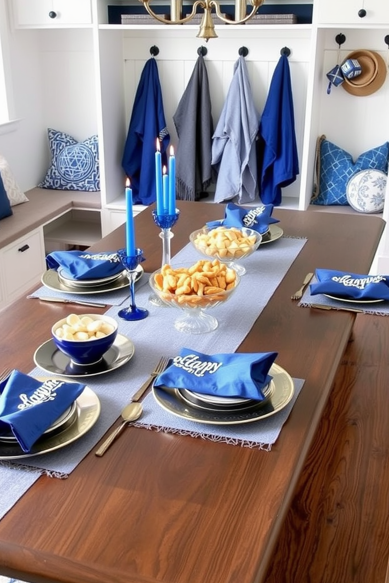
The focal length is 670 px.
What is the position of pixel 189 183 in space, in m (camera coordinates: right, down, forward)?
(-0.03, -0.67, 4.13)

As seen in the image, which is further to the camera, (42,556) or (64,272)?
(64,272)

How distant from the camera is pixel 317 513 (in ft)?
5.42

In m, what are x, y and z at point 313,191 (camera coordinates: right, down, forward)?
(0.76, -0.64, 4.26)

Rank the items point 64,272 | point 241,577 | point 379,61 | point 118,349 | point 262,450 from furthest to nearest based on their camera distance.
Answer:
1. point 379,61
2. point 64,272
3. point 118,349
4. point 262,450
5. point 241,577

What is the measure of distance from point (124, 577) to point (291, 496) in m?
0.35

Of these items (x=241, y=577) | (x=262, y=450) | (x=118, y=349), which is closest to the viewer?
(x=241, y=577)

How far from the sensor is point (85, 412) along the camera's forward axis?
1.40 meters

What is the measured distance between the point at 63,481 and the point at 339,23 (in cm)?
306

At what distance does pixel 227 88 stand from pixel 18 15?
1.32 meters

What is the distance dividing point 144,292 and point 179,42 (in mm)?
2650

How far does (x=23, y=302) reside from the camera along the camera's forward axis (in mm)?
1975

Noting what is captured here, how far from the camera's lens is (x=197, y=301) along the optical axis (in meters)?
1.67

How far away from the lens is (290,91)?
3916mm

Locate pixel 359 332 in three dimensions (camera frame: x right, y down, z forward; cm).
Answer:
(59, 15, 242)

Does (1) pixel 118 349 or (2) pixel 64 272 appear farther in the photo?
(2) pixel 64 272

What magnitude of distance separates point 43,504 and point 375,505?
2.84 ft

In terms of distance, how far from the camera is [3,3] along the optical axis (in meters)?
3.96

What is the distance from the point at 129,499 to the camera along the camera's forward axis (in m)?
1.18

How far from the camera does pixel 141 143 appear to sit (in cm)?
431

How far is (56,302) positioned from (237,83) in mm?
2442

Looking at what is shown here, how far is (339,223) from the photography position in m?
2.68

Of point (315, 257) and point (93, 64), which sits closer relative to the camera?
point (315, 257)
